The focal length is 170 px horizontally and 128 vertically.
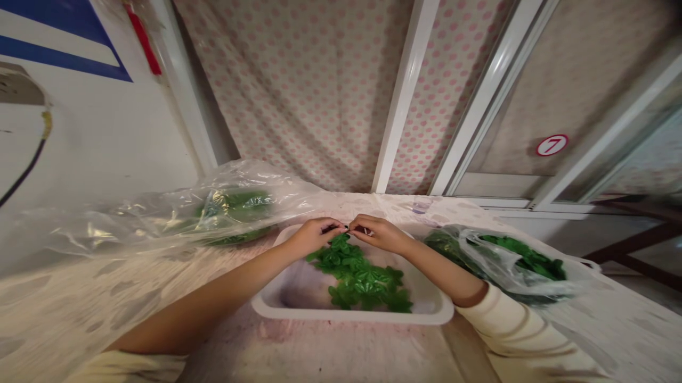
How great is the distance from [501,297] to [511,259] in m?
0.07

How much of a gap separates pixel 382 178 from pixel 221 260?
0.66m

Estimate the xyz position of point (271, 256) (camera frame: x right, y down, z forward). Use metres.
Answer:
(-0.095, 0.130, 0.254)

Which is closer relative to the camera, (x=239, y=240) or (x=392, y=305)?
(x=392, y=305)

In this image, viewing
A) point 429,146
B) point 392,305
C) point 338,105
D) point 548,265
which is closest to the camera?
point 392,305

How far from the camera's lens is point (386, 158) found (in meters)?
0.70

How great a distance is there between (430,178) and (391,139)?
391 millimetres

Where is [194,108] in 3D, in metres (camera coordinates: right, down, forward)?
(-0.527, -0.419, 0.628)

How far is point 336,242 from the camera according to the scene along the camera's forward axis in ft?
1.05

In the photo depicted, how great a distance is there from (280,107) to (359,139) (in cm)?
36.9

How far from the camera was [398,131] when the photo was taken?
2.078 ft

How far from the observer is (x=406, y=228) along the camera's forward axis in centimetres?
49.4

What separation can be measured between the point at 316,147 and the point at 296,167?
17.5cm

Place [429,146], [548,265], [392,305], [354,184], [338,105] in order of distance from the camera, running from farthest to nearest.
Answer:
[354,184]
[429,146]
[338,105]
[548,265]
[392,305]

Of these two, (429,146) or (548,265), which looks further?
(429,146)

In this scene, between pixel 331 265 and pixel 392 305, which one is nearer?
pixel 392 305

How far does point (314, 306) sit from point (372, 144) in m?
0.76

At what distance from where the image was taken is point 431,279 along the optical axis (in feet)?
0.84

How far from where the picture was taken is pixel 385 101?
26.28 inches

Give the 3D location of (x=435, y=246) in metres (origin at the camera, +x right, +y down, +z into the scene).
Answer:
(0.217, 0.156, 0.357)

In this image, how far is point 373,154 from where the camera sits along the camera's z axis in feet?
2.59

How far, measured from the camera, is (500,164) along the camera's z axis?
817mm

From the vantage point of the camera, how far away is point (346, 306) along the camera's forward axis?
0.28 metres
